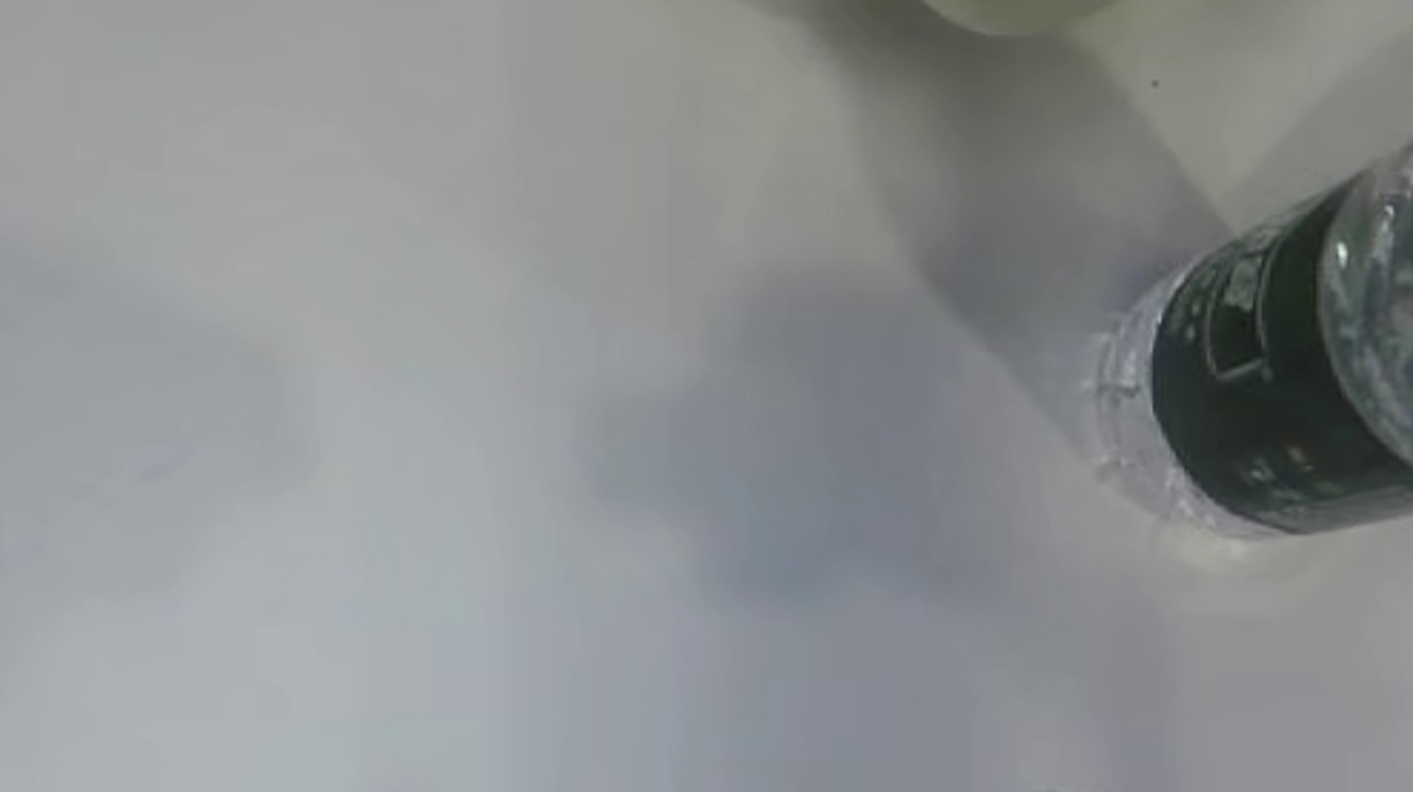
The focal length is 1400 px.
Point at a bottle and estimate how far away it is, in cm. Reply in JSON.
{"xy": [1402, 350], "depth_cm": 19.5}
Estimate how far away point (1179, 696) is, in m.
0.28
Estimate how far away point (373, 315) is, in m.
0.26
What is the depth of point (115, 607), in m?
0.24
